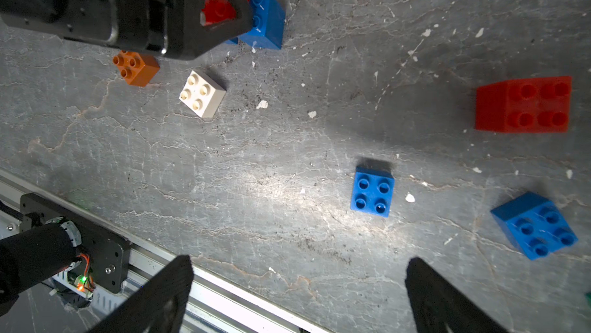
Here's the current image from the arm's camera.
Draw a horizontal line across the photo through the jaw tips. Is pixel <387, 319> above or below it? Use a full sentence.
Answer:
In the photo, pixel <387, 319> is below the jaw tips.
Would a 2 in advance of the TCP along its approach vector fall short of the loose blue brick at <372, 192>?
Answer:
yes
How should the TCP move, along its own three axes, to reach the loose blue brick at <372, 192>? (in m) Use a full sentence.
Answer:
Go 0.06 m to the right, 0.03 m down and 0.08 m forward.
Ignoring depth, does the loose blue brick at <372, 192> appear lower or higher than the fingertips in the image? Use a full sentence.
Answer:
In the image, the loose blue brick at <372, 192> appears higher than the fingertips.
